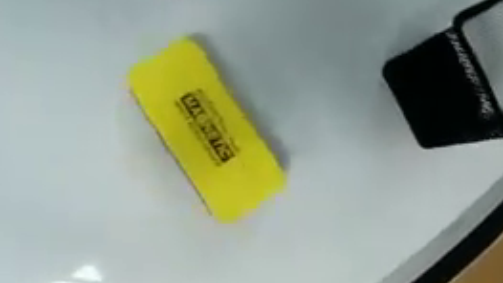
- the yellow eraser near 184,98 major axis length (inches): 4.3
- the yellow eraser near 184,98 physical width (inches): 1.9
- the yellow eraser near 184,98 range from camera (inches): 9.2
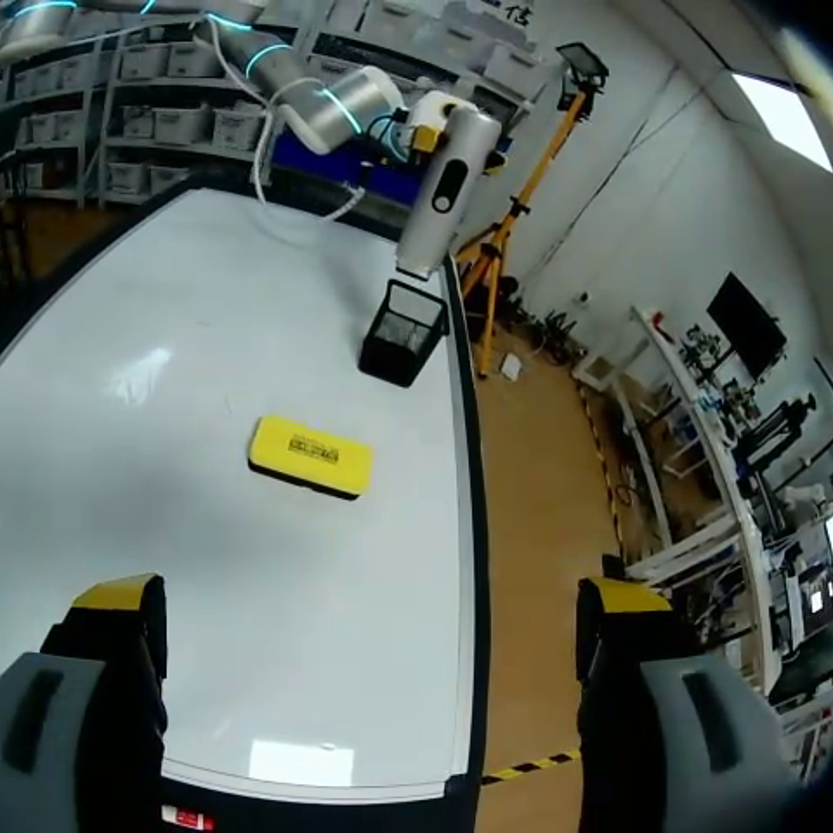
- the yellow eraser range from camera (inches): 12.9
